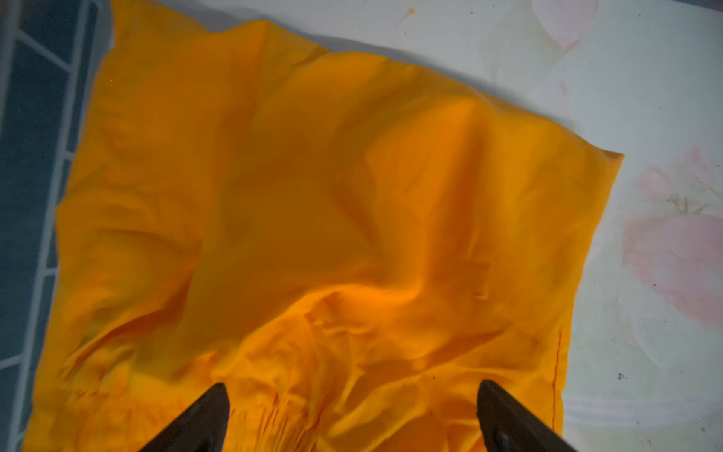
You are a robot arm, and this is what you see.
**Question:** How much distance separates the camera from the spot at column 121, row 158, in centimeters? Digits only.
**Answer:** 14.6

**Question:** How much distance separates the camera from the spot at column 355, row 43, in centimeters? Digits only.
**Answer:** 18.2

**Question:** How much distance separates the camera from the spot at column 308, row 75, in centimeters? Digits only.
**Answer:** 14.9

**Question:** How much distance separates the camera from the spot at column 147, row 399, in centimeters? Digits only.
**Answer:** 11.9

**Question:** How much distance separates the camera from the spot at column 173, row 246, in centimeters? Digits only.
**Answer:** 14.8

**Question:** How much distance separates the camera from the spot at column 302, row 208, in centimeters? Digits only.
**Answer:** 13.9

